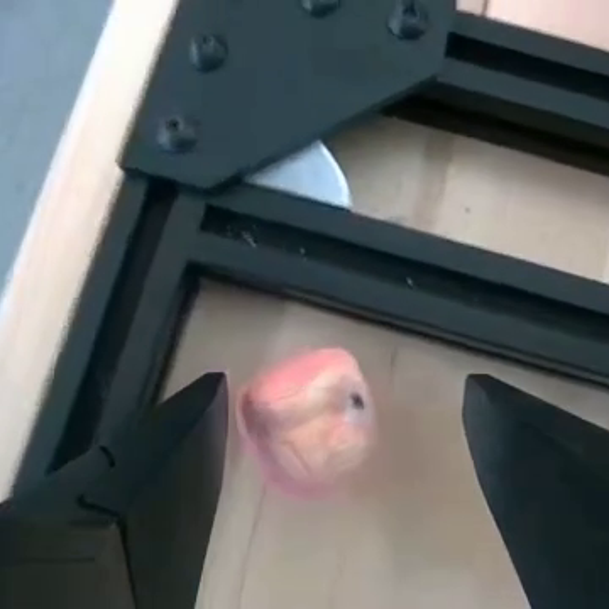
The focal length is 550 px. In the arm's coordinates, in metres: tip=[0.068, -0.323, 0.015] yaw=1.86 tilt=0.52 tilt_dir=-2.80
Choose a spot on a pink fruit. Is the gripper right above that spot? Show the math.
Pink fruit: pixel (307, 420)
Going straight down, the gripper lands at: (360, 398)
Gap right in the picture ≈ -0.012 m
Gap up in the picture ≈ -0.004 m
Picture right, in the arm's axes = (cos(yaw), sin(yaw)) = (cos(1.86), sin(1.86)) = (-0.285, 0.958)
Picture up, in the arm's axes = (-sin(yaw), cos(yaw)) = (-0.958, -0.285)
Move = gap right × picture right + gap up × picture up = -0.012 × (-0.285, 0.958) + (-0.004) × (-0.958, -0.285) = (0.007, -0.010) m
Target = tip + move = (0.068, -0.323) + (0.007, -0.010) = (0.075, -0.333) m
Distance to move = √(0.007² + (-0.010)²) = 0.012 m
Lined up (within 0.02 m)? 0.012 < 0.02, so yes
